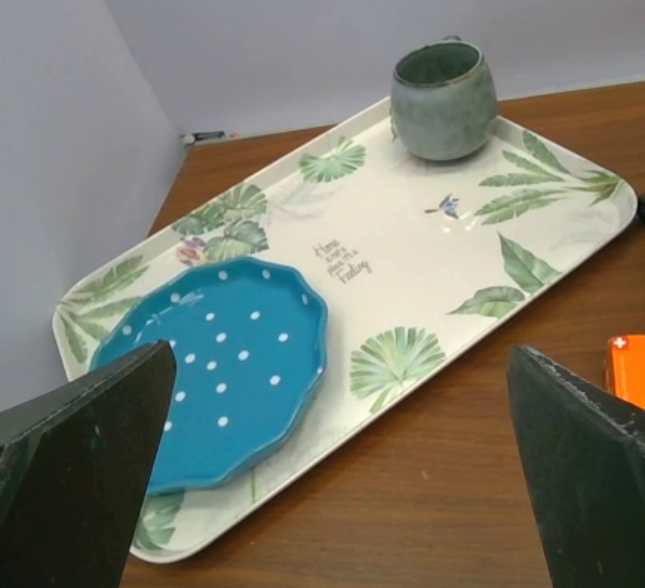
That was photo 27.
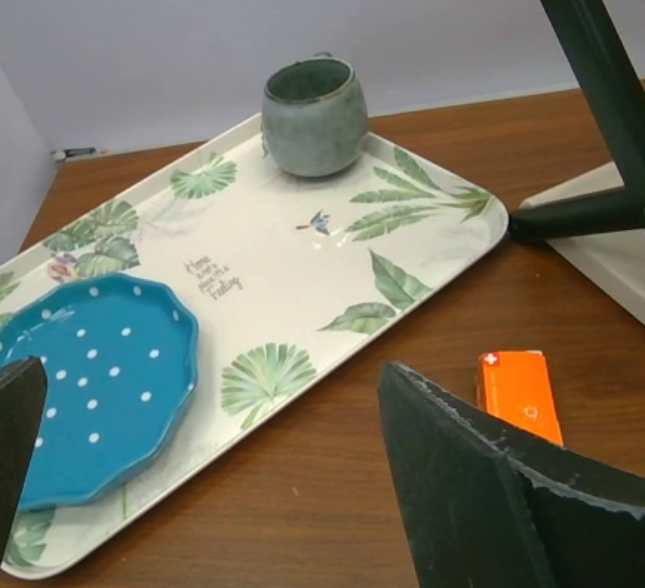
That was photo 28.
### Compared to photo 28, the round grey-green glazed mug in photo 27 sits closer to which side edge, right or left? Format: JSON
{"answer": "right"}

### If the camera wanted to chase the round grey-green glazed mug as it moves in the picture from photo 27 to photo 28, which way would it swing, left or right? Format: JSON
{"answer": "left"}

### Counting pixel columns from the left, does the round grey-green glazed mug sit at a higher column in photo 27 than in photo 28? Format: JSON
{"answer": "yes"}

